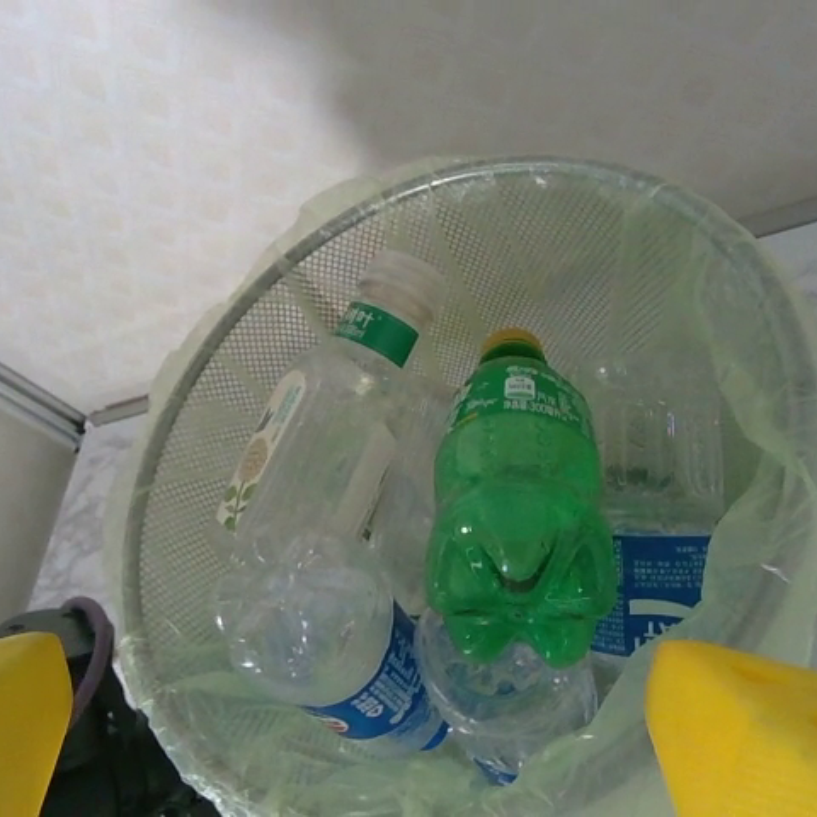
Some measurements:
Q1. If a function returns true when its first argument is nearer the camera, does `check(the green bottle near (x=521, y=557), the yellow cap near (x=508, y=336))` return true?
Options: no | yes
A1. yes

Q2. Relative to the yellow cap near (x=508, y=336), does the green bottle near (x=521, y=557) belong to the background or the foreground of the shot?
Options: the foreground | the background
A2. the foreground

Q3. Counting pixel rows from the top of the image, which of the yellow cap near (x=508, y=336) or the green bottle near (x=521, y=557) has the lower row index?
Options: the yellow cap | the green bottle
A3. the yellow cap

